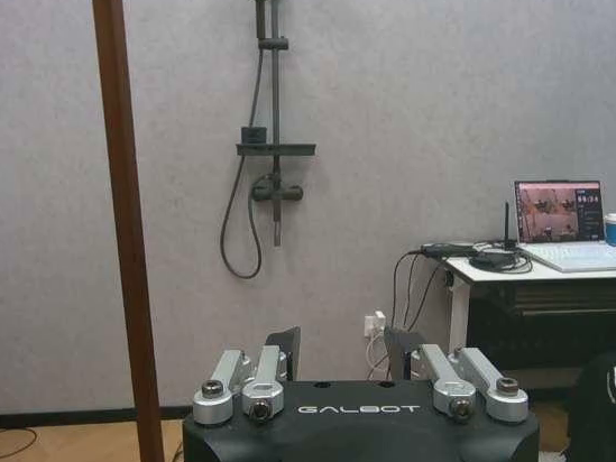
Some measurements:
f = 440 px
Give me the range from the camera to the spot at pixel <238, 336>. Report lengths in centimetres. 179.9 centimetres
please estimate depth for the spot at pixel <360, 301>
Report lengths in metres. 1.802 metres
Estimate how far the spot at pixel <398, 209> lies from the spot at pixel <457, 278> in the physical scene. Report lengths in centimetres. 37.4 centimetres
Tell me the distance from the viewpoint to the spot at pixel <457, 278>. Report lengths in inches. 59.8 inches
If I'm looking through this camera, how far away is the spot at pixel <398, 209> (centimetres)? 174.4 centimetres
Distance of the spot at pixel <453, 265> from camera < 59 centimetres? no
